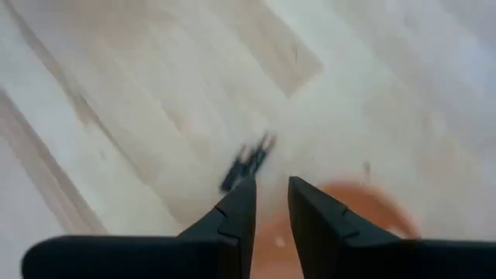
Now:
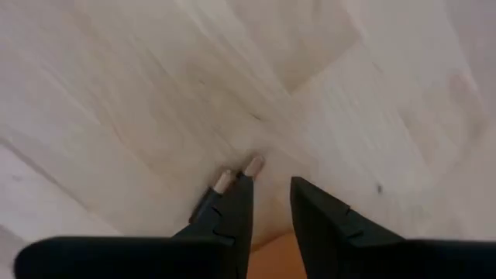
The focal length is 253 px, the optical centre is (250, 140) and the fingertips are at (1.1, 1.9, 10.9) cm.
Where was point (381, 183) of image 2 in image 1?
[368, 162]
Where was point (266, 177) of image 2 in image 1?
[277, 153]
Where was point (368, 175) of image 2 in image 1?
[355, 154]
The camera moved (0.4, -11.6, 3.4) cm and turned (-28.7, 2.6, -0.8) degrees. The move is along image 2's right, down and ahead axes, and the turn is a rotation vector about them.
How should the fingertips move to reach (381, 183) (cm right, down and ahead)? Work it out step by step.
Same point in image 1: (368, 162)
Lens distortion: small
Without the rotation = (368, 162) rotated by (28.7, -2.6, 0.8) degrees = (364, 31)
Shift in y = 31 - 183 = -152 px
Pixels from centre = 31 - 140 = -109 px
Depth = (focal length · move down - pixels from centre · move ahead) / shift = (253 · (-11.6) - (-109) · 3.4) / (-152) = (-2934.8 - (-370.6)) / (-152) = -2564.2 / (-152) = 16.9 cm
Right of the camera = (x - centre x) · depth / focal length = (381 - 250) · 16.9 / 253 = 8.8 cm
Down from the camera = (y - centre y) · depth / focal length = (183 - 140) · 16.9 / 253 = 2.9 cm
From the fingertips = (right, down, depth) - fingertips = (8.8, 2.9, 16.9) - (1.1, 1.9, 10.9) = (7.7, 1.0, 6.0) cm
Would the fingertips close on that exact spot? no
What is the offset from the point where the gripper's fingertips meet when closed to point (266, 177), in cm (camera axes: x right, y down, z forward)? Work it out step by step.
Same point in image 1: (277, 153)
Lens distortion: small
Without the rotation = (277, 153) rotated by (28.7, -2.6, 0.8) degrees = (268, 18)
Shift in y = 18 - 177 = -159 px
Pixels from centre = 18 - 140 = -122 px
Depth = (focal length · move down - pixels from centre · move ahead) / shift = (253 · (-11.6) - (-122) · 3.4) / (-159) = (-2934.8 - (-414.8)) / (-159) = -2520 / (-159) = 15.8 cm
Right of the camera = (x - centre x) · depth / focal length = (266 - 250) · 15.8 / 253 = 1.0 cm
Down from the camera = (y - centre y) · depth / focal length = (177 - 140) · 15.8 / 253 = 2.3 cm
From the fingertips = (right, down, depth) - fingertips = (1.0, 2.3, 15.8) - (1.1, 1.9, 10.9) = (-0.1, 0.4, 4.9) cm
Would the fingertips close on that exact spot? no
